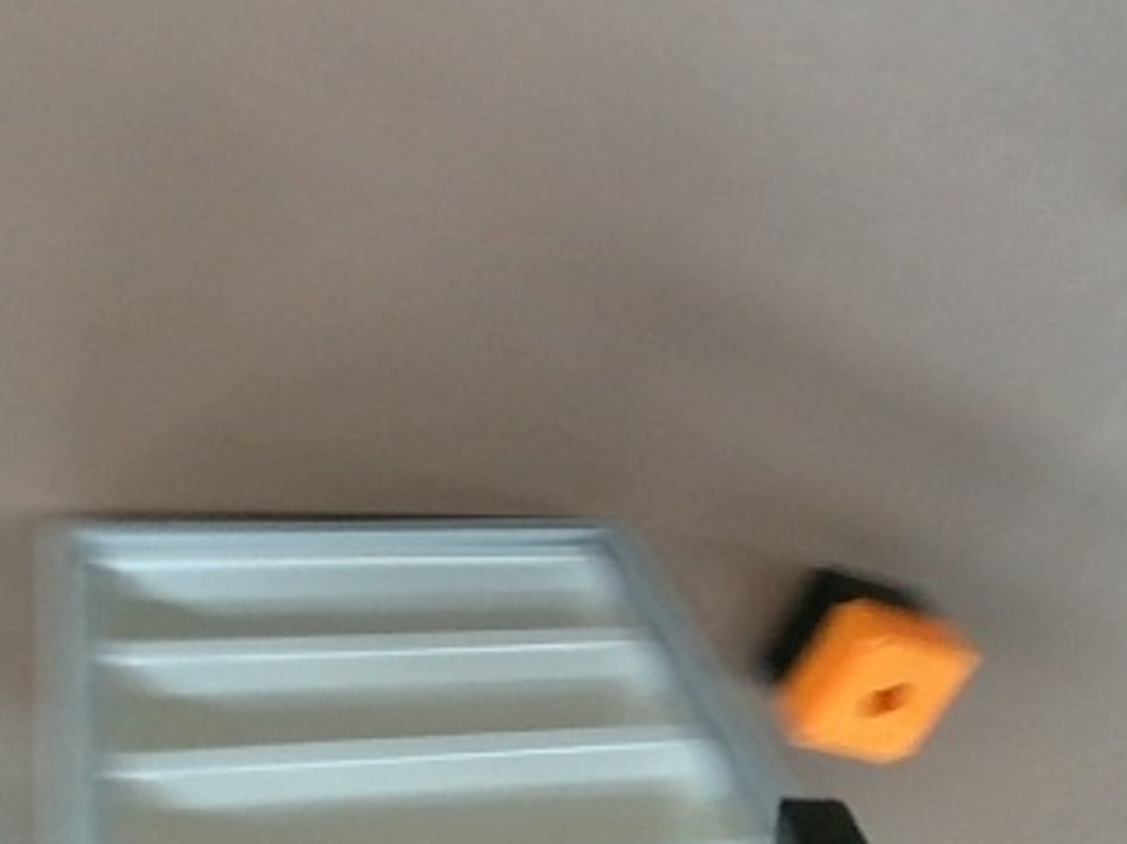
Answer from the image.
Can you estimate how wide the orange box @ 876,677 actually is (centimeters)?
About 8.5 centimeters
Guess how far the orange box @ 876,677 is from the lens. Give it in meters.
About 0.743 meters
